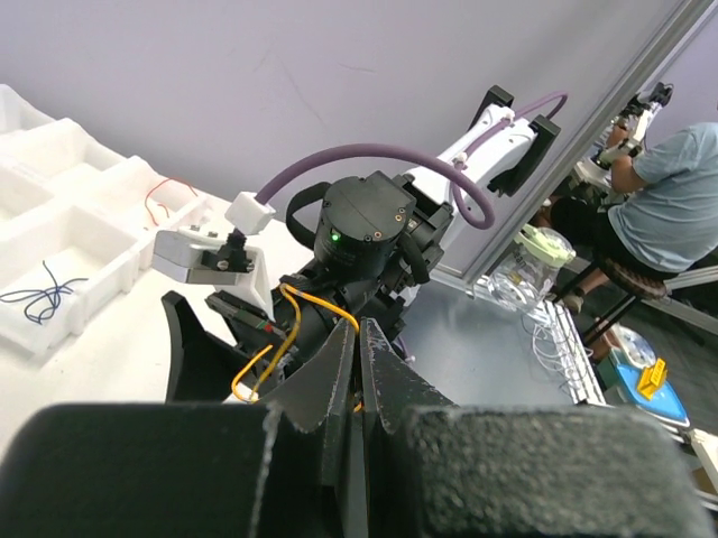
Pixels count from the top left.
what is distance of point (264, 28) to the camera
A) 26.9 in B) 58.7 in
A
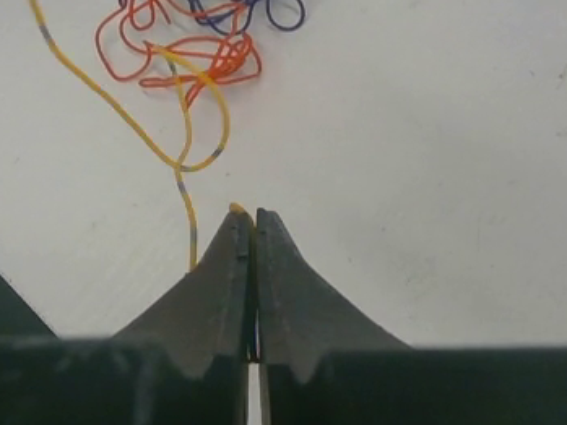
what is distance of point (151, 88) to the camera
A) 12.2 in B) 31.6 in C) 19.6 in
A
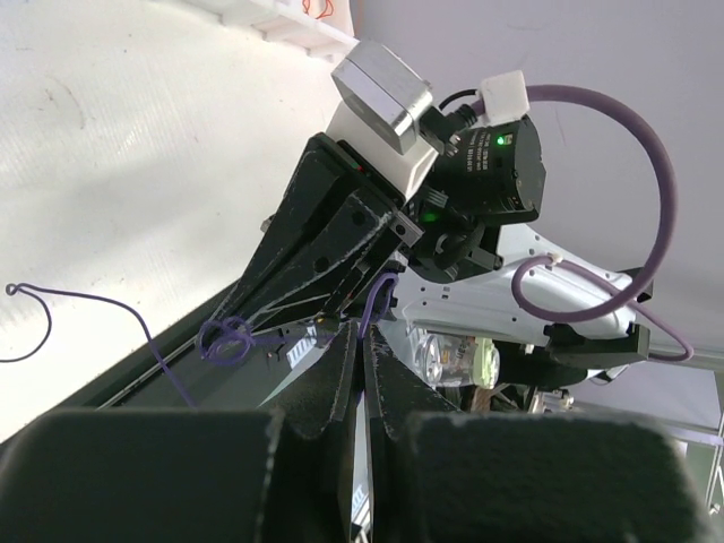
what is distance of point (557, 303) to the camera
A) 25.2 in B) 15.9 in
B
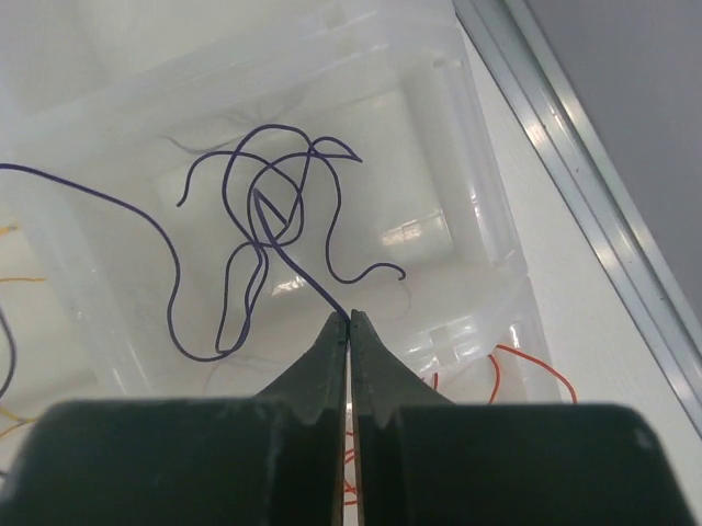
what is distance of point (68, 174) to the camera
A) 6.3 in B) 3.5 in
A
